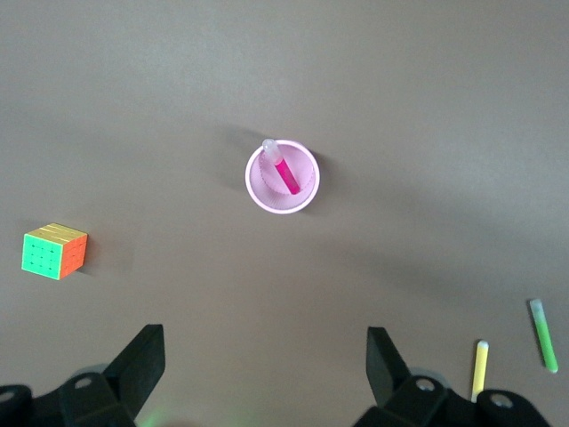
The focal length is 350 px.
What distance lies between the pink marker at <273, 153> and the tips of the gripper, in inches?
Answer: 10.8 inches
